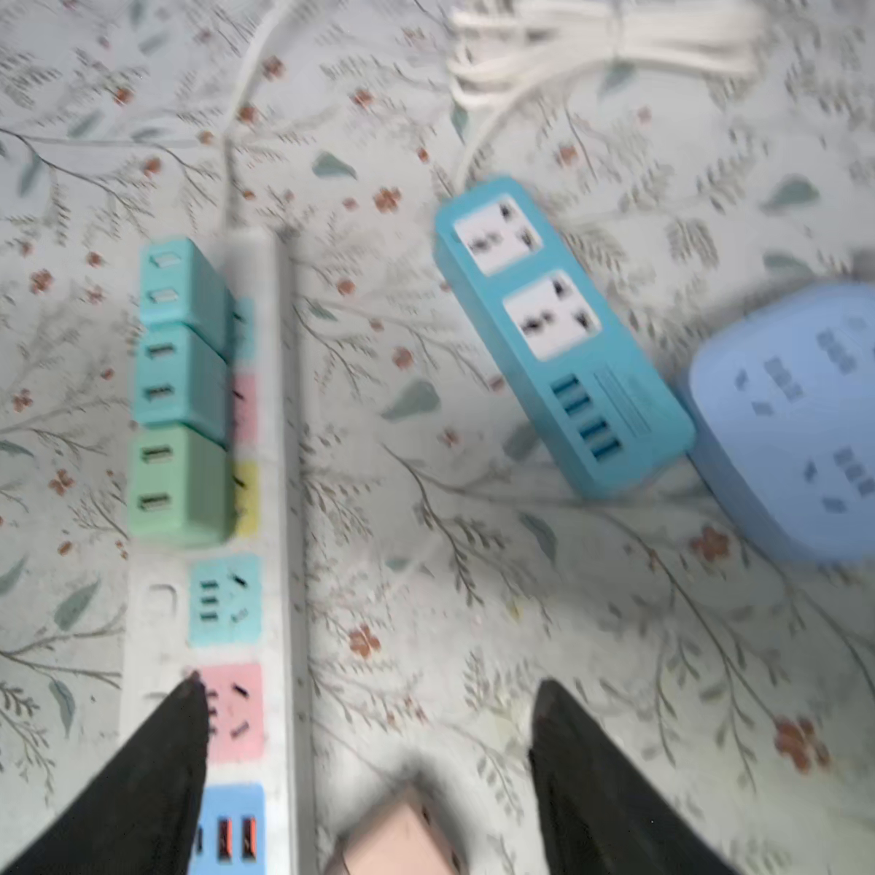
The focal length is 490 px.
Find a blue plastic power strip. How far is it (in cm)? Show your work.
Location: (611, 421)
Endpoints: (467, 192), (645, 475)
Span in pixels = sqrt((645 - 467)^2 + (475 - 192)^2) = 334 px
True span: about 15.8 cm
Depth = focal length * true span / span in pixels = 490 * 15.8 / 334 = 23.2 cm
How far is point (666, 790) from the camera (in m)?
0.20
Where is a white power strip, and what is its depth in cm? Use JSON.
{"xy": [246, 257], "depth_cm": 27.0}
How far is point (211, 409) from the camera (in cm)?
21.7
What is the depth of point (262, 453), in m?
0.24
